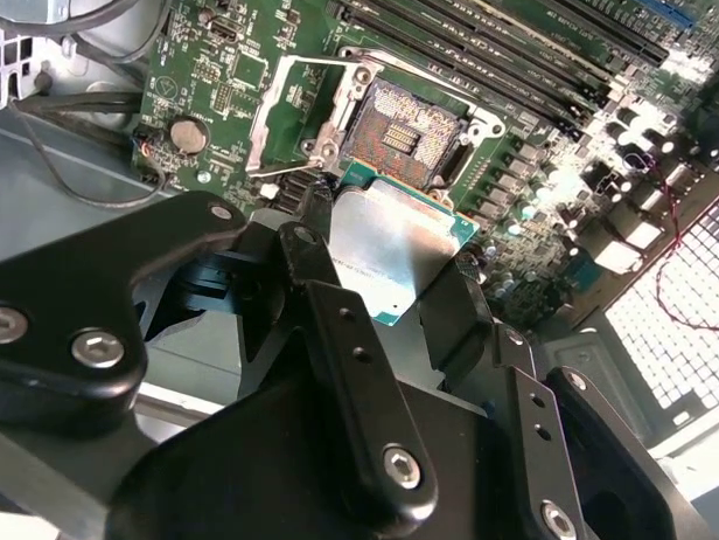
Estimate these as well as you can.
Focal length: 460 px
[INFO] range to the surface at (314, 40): 0.239 m.
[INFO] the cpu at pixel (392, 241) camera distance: 0.144 m.
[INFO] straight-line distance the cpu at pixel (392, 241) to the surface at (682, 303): 0.198 m.
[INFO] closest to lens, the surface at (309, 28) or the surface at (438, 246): The surface at (438, 246).
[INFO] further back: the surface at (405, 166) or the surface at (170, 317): The surface at (405, 166).
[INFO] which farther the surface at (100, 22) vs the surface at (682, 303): The surface at (682, 303).
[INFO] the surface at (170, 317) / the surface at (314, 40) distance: 0.190 m.
